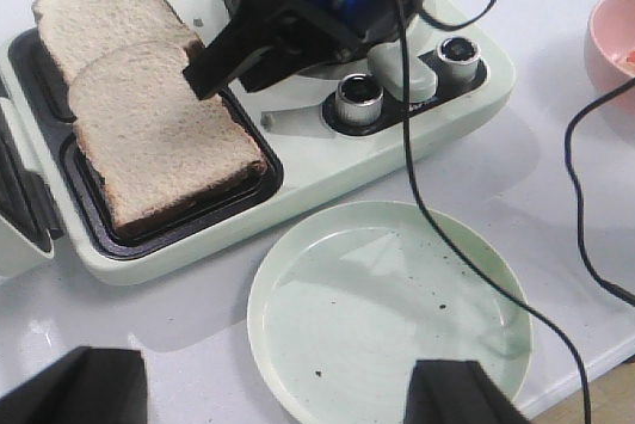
Query: If the image were rotated by two quarter turns, would the pink bowl at (623, 26) sit on the right or left?
Result: Left
Query: Which image direction, left or right, takes a centred tool toward the bread at (165, 148)?
Result: Left
